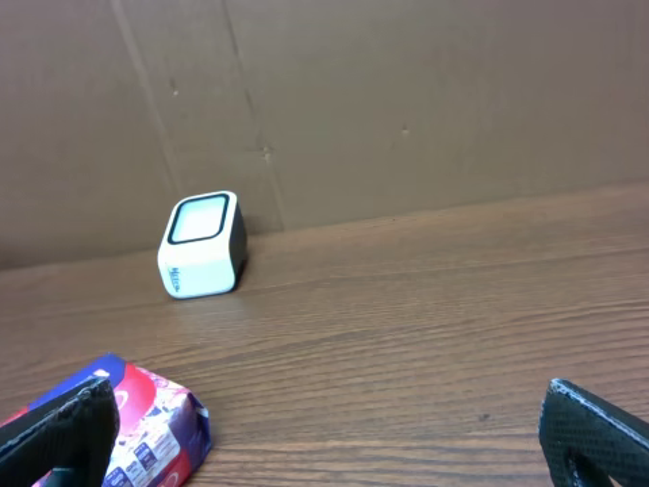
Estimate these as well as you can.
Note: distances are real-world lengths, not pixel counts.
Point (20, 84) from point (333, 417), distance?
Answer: 62.9 cm
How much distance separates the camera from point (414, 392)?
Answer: 32.9 cm
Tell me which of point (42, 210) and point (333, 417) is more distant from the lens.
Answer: point (42, 210)
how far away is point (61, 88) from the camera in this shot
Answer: 60.8 cm
